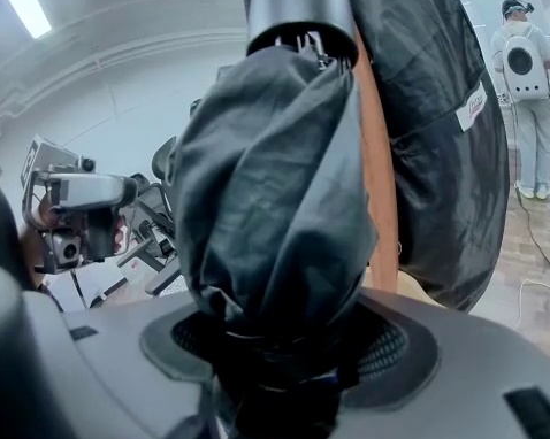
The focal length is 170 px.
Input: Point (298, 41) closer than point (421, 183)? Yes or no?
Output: Yes.
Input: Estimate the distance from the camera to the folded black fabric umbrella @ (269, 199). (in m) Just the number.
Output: 0.061
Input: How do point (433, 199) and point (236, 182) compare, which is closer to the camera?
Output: point (236, 182)
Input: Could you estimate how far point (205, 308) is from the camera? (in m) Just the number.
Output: 0.073
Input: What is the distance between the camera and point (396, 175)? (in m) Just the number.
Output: 0.111
